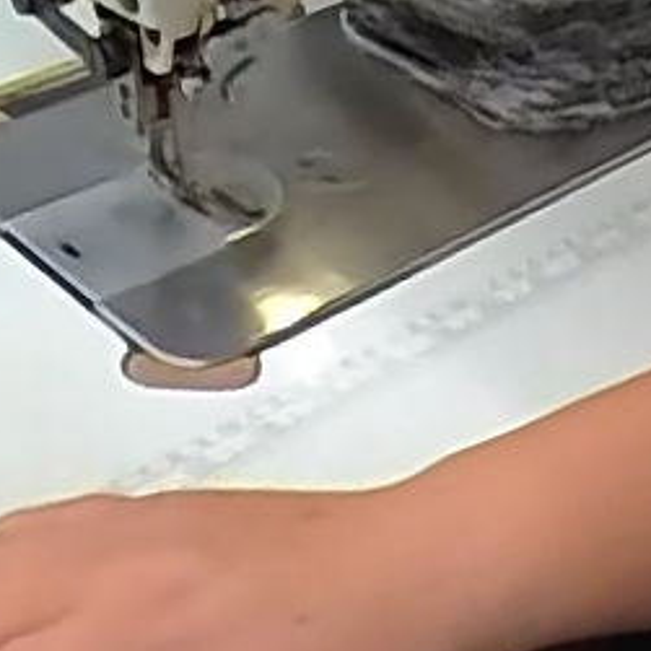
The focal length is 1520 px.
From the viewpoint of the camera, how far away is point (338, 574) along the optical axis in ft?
1.21

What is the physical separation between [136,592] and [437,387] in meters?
0.17

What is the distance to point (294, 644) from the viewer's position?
357mm

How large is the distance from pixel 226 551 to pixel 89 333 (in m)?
0.17

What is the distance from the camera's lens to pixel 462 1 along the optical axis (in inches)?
23.69

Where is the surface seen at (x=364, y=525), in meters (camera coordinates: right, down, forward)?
(0.010, 0.049, 0.384)

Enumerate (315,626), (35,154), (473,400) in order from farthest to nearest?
(35,154) > (473,400) > (315,626)

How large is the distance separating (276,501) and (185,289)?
0.17m

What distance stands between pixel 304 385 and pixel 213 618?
0.483 feet

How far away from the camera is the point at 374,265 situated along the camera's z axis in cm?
58.1

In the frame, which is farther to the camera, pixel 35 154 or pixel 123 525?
pixel 35 154

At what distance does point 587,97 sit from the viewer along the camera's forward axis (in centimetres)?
60.5

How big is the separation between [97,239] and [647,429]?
233mm

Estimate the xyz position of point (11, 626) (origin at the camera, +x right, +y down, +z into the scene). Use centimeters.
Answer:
(-7.4, 7.1, 36.9)

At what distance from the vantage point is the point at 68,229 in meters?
0.56

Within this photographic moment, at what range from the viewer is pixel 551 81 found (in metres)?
0.59

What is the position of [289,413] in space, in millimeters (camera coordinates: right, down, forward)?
(-11, 28, 485)

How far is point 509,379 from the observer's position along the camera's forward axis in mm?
516

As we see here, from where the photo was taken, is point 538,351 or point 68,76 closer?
point 538,351

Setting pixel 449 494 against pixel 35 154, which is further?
pixel 35 154

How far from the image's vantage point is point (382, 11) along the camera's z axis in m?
0.65

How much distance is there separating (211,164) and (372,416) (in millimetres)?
149

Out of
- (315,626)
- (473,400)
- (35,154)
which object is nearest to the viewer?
(315,626)
